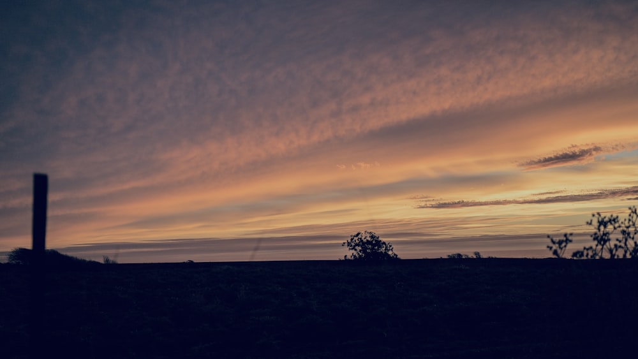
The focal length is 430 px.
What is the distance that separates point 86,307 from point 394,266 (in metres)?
21.9

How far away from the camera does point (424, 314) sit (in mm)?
18797

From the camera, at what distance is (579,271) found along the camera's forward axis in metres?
11.4

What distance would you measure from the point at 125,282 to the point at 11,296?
17.2ft

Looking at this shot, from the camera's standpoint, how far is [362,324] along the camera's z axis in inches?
694

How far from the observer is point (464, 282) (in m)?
26.4

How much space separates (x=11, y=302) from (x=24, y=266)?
10.0 metres

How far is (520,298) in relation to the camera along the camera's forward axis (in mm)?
21578

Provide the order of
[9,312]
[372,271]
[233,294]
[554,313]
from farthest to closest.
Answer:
1. [372,271]
2. [233,294]
3. [9,312]
4. [554,313]

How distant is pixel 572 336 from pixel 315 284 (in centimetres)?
1550

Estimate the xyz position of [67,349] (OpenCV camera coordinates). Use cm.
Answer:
(-844, 569, 1443)

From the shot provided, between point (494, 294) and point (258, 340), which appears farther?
point (494, 294)

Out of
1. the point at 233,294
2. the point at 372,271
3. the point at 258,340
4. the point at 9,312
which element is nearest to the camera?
the point at 258,340

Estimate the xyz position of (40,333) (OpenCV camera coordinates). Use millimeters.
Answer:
(-3753, 2072, 5801)

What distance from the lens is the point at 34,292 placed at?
577 centimetres

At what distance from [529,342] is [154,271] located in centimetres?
2245

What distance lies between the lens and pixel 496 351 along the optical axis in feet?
43.5

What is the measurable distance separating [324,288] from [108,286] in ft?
38.6

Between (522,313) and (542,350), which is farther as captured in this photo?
(522,313)

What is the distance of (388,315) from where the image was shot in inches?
736

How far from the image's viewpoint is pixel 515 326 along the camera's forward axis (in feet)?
55.1

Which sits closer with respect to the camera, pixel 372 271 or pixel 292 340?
pixel 292 340

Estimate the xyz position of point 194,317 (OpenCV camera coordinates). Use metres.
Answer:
(-5.38, 6.00, 18.66)
